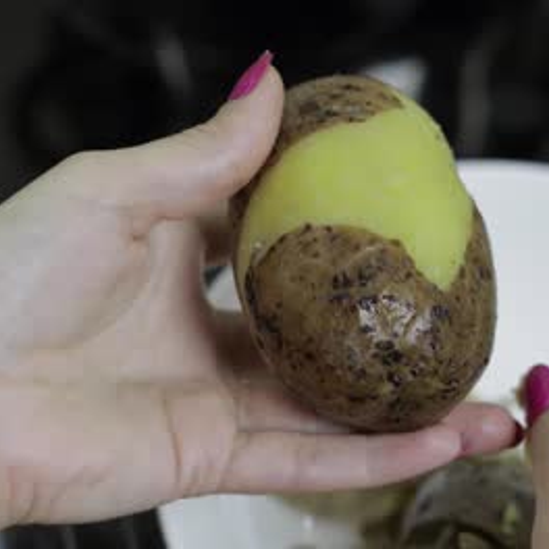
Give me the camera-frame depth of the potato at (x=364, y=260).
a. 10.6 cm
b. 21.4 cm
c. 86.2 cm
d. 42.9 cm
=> d
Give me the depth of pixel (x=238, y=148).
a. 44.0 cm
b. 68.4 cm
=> a
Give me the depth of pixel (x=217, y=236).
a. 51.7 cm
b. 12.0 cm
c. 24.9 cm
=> a
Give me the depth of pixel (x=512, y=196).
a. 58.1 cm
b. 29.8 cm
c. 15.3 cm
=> a
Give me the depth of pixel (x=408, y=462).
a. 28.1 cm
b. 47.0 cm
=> b
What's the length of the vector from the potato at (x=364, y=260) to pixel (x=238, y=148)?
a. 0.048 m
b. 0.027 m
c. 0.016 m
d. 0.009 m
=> a
